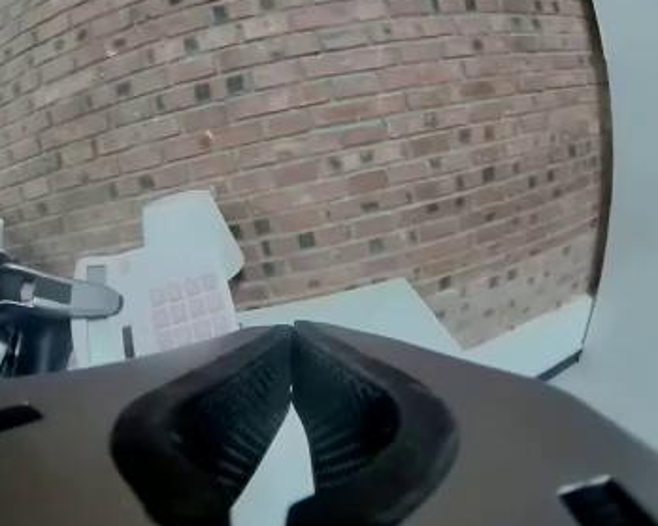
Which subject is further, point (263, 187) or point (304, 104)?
point (263, 187)

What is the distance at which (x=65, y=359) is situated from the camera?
0.672 ft

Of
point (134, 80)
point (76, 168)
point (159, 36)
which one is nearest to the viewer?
point (159, 36)

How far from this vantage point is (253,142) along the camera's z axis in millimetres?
601

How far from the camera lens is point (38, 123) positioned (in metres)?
0.47

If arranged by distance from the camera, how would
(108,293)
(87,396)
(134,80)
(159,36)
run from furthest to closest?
(134,80)
(159,36)
(108,293)
(87,396)

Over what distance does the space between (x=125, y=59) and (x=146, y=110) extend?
143mm

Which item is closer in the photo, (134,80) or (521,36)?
(134,80)

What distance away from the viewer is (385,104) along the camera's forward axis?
610 mm

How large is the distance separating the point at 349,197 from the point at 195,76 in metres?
0.48

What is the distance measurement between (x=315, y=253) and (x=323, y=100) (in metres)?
0.39

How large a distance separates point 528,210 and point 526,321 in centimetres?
45.8

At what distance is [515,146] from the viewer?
71.8 cm

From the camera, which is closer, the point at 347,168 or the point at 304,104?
the point at 304,104

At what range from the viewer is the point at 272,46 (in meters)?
0.51

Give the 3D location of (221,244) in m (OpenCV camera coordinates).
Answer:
(-0.210, -0.031, 0.541)

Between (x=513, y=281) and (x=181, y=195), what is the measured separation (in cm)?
104.1

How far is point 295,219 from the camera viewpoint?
0.70 m

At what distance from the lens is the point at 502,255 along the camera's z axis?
0.87 meters

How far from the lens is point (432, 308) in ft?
2.95

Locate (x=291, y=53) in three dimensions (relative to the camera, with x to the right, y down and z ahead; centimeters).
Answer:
(-7.8, -46.6, 52.2)

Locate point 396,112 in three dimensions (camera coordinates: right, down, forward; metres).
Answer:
(0.175, -0.357, 0.623)

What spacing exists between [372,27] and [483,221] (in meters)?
0.62
